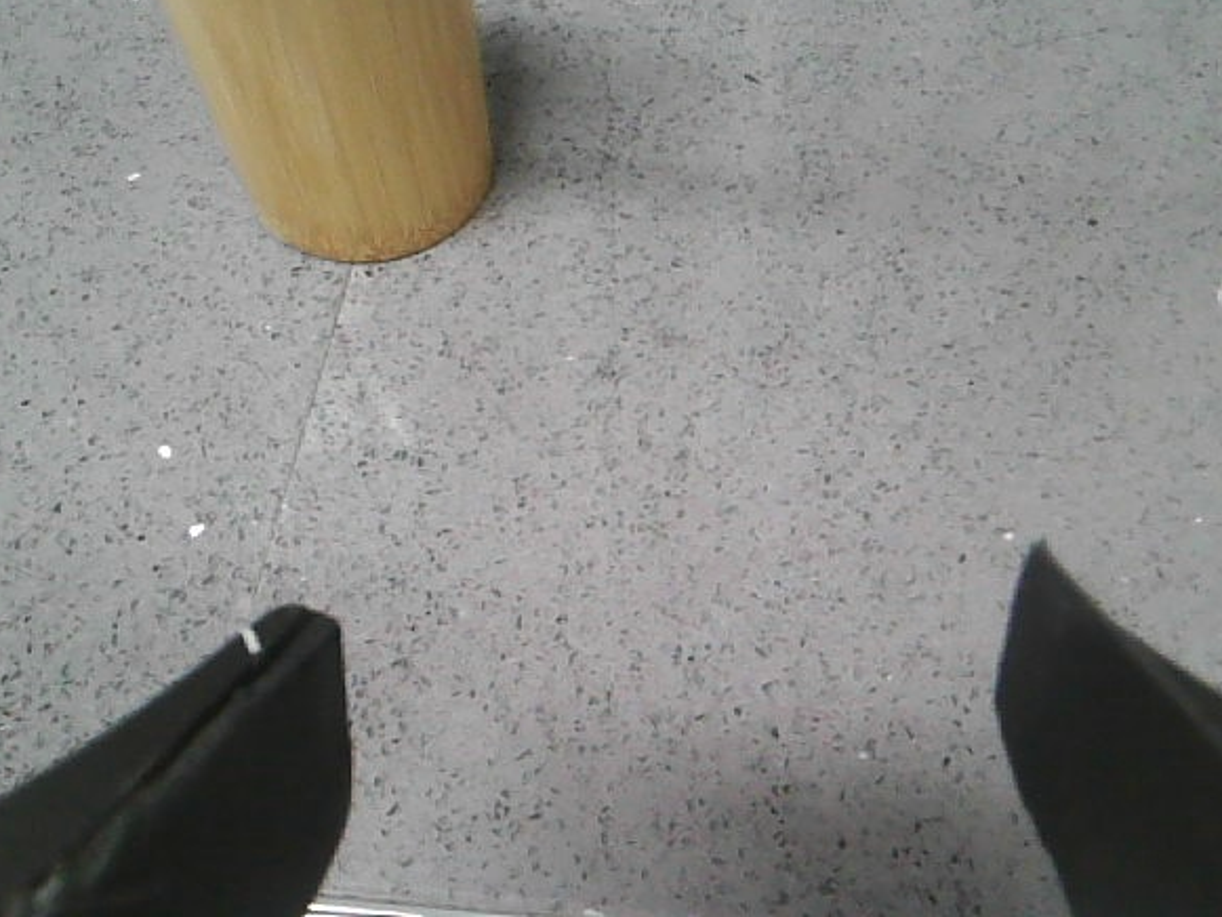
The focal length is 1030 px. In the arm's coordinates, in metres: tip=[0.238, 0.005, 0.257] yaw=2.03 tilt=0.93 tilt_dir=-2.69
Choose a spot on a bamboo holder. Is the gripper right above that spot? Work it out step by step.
Bamboo holder: at (324, 22)
Spot straight below the gripper: (676, 869)
Offset right in the picture: about -0.078 m
Offset up in the picture: about 0.174 m
Picture right, in the arm's axes = (cos(yaw), sin(yaw)) = (cos(2.03), sin(2.03)) = (-0.443, 0.896)
Picture up, in the arm's axes = (-sin(yaw), cos(yaw)) = (-0.896, -0.443)
Move = offset right * picture right + offset up * picture up = -0.078 * (-0.443, 0.896) + 0.174 * (-0.896, -0.443) = (-0.121, -0.147) m
Target = tip + move = (0.238, 0.005) + (-0.121, -0.147) = (0.117, -0.142) m
Distance to move = sqrt((-0.121)^2 + (-0.147)^2) = 0.190 m
Lined up (within 0.02 m)? 0.190 >= 0.02, so no
